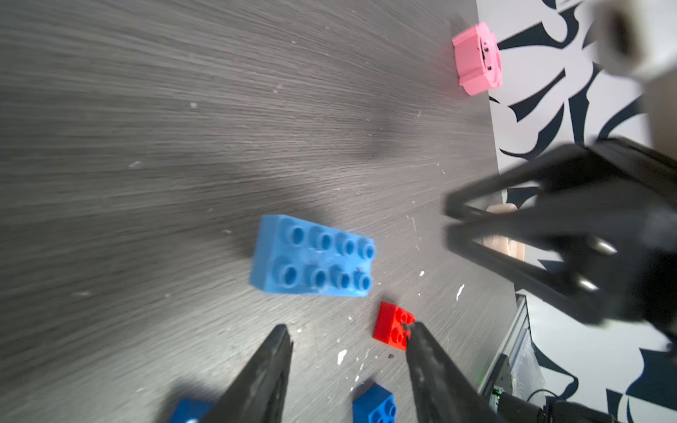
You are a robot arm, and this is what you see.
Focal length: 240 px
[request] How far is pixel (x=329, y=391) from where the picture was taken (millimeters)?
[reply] approx. 181 mm
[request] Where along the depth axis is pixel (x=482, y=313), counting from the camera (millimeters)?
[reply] approx. 401 mm
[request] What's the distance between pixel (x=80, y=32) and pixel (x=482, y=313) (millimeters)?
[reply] approx. 522 mm
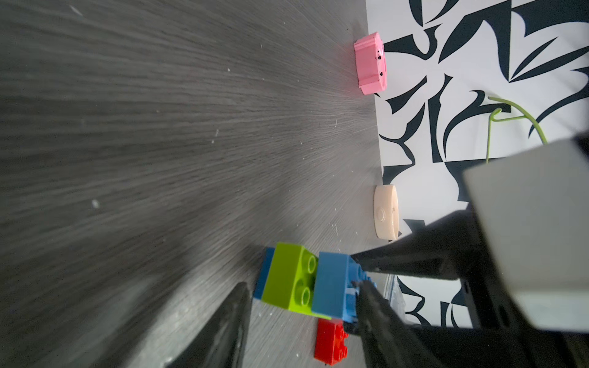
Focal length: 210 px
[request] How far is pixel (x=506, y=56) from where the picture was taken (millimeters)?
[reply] approx. 469 mm
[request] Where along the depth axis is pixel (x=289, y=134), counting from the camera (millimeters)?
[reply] approx. 185 mm
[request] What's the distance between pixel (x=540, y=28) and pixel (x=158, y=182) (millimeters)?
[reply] approx. 736 mm
